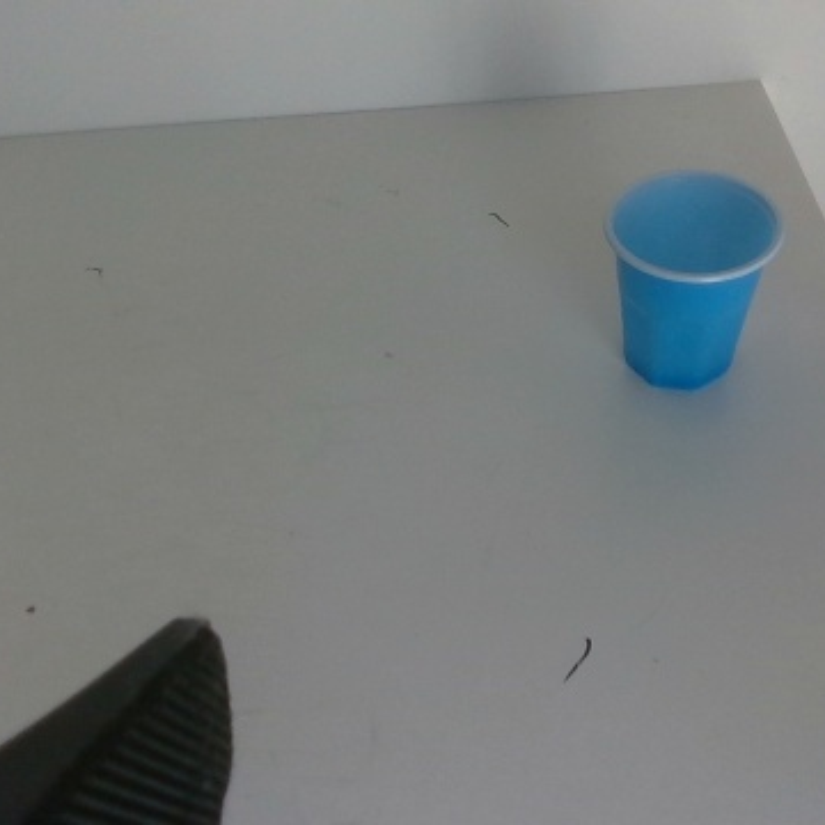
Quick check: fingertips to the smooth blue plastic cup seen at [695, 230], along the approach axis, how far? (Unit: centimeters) 36.0 centimeters or so.
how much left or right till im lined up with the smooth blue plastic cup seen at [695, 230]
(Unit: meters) 0.084 meters to the right, roughly.
